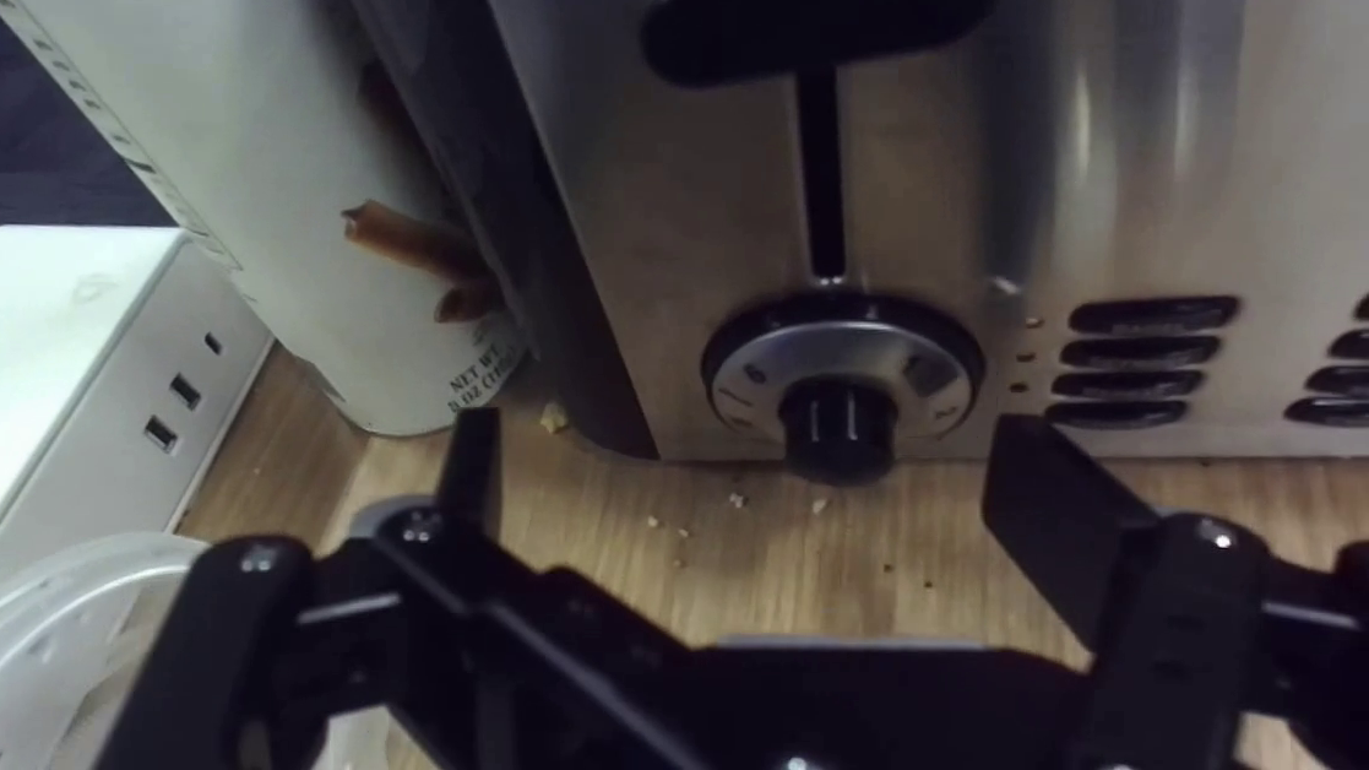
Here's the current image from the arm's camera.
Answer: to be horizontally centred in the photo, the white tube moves right.
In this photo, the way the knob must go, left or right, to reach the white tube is left.
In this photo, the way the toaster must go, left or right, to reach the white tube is left.
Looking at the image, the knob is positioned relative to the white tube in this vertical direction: down.
